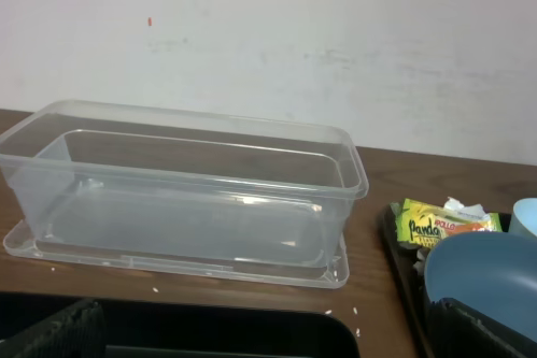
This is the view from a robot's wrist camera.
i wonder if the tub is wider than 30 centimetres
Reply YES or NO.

NO

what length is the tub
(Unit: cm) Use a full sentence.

The estimate for the length of the tub is 29.4 centimetres.

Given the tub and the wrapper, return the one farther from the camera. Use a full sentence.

Out of the tub and the wrapper, the one further from the camera is the wrapper.

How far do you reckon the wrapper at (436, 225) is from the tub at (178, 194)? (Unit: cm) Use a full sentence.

The actual distance between the wrapper and the tub is close to 25.4 centimetres.

